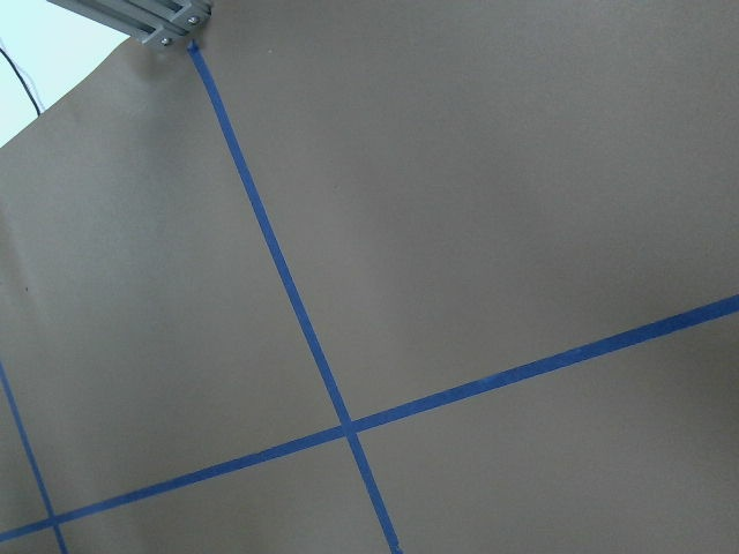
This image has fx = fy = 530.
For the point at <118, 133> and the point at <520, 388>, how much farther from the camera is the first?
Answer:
Approximately 13 centimetres
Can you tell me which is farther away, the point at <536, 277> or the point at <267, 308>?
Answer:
The point at <267, 308>
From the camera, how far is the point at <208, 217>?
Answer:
Approximately 48 centimetres
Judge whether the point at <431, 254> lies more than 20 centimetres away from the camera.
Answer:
Yes
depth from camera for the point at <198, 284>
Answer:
Approximately 49 centimetres
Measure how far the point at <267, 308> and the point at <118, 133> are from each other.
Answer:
Approximately 23 centimetres
